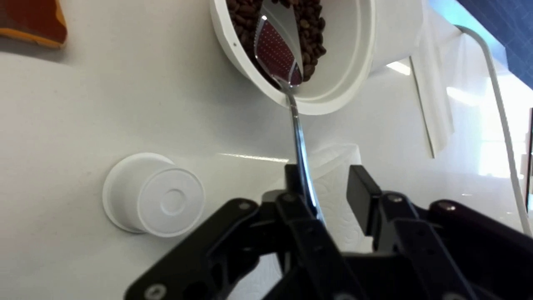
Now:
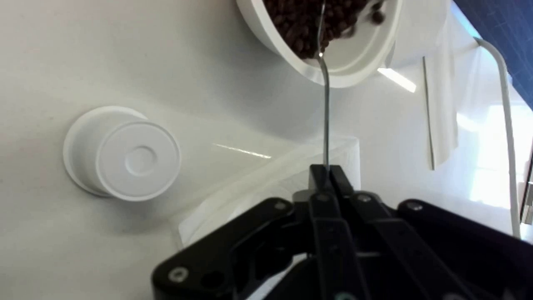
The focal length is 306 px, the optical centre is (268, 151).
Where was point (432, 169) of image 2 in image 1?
[432, 157]
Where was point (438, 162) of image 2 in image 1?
[437, 150]
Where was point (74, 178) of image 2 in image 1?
[113, 220]
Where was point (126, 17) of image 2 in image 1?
[140, 75]
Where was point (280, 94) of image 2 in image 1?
[280, 115]
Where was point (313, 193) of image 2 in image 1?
on the gripper
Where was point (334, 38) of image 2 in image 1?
[321, 54]
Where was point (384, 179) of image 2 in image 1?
[388, 174]
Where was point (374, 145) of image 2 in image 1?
[373, 145]
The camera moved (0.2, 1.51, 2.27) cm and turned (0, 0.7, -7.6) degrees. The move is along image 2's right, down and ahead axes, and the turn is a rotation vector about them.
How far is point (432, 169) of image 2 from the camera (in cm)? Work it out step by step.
Same point in image 1: (432, 157)
Lens distortion: small
Without the rotation = (432, 157) rotated by (0, -0.7, 7.6) degrees = (425, 178)
Parallax in y = 178 - 169 = 9 px, too small to triangulate
Estimated depth ≈ 43.2 cm
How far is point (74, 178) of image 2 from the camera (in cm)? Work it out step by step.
Same point in image 1: (113, 220)
Lens distortion: small
Without the rotation = (113, 220) rotated by (0, -0.7, 7.6) degrees = (100, 199)
Parallax in x = 100 - 74 = 26 px
Pixels from centre = 100 - 268 = -168 px
Depth = (focal length × move right - pixels from centre × move ahead) / parallax = (306 × 0.2 - (-168) × 2.27) / 26 = (61.2 - (-381.36)) / 26 = 442.56 / 26 = 17.0 cm
